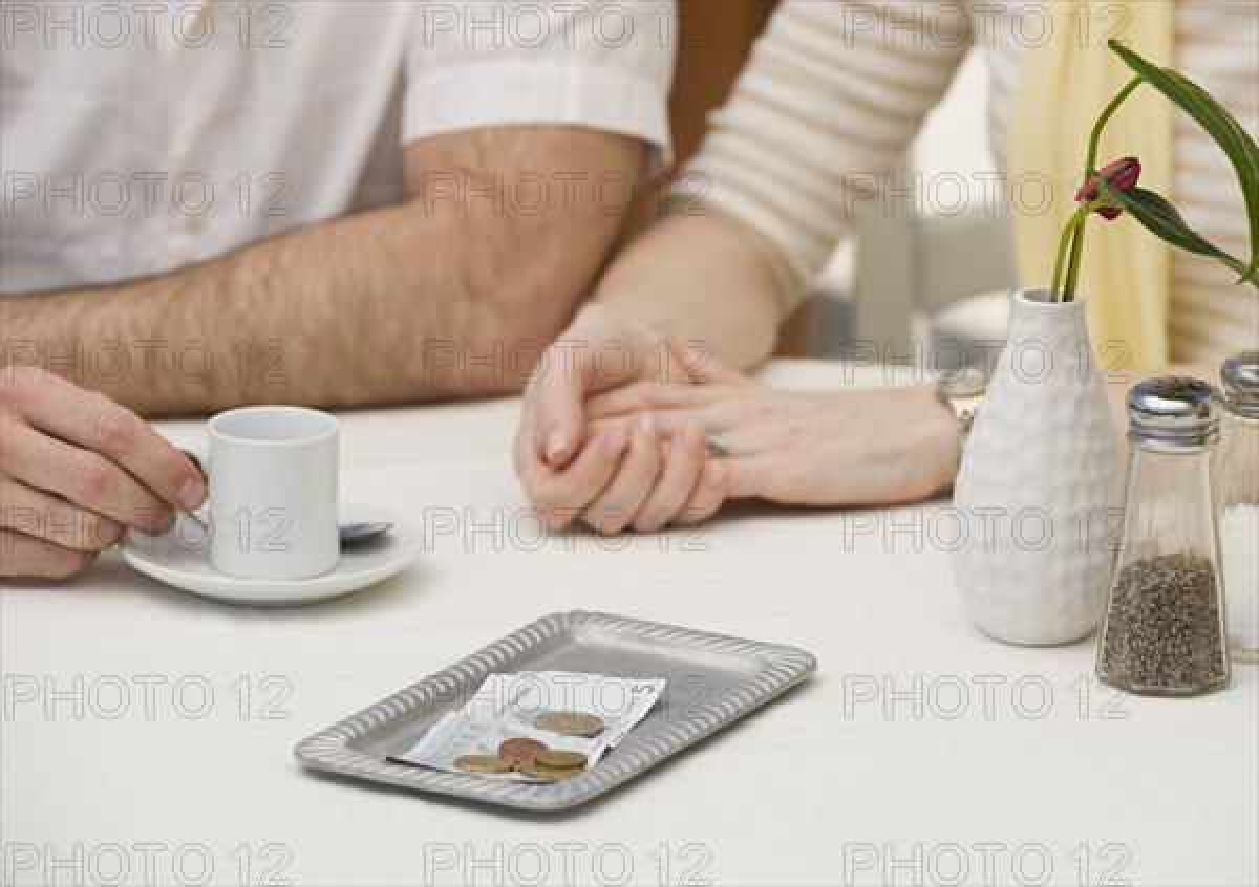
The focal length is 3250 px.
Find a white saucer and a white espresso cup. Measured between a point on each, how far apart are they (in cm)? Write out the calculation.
White saucer: at (212, 583), depth ~ 121.1 cm
White espresso cup: at (273, 493), depth ~ 122.1 cm
Gap across the image ~ 4.0 cm
Depth gap = 122.1 - 121.1 = 1.0 cm
Distance = sqrt(gap across the image**2 + depth gap**2) = sqrt(4.0**2 + 1.0**2) = 4.1 cm
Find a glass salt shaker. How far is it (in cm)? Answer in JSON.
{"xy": [1169, 548], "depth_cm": 112.0}
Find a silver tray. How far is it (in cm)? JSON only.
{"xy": [571, 646], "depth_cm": 118.7}
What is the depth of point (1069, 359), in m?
1.144
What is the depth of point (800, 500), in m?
1.343
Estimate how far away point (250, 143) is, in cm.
164.5
